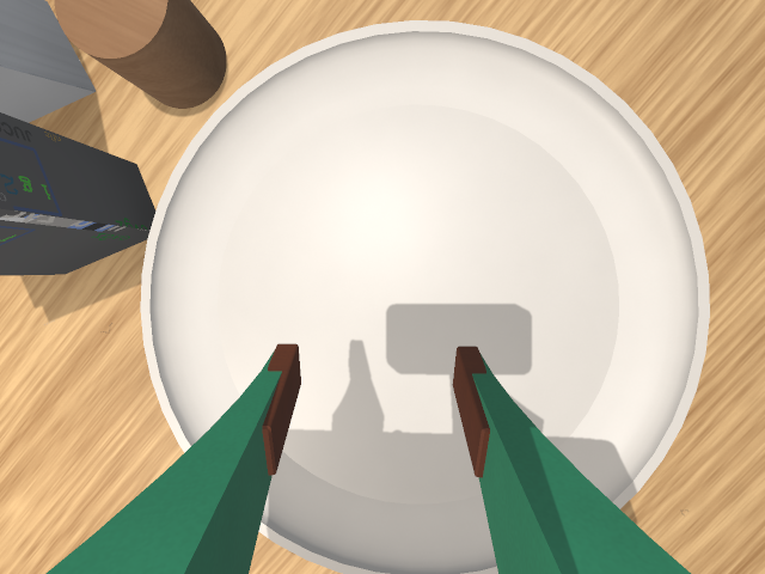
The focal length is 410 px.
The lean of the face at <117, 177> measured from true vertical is 0°.
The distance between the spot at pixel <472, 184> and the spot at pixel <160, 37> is 14.1 cm.
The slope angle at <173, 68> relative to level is 90°.
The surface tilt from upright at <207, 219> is 71°.
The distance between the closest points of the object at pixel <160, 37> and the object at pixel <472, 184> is 1.8 cm.
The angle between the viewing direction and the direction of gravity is 5°.
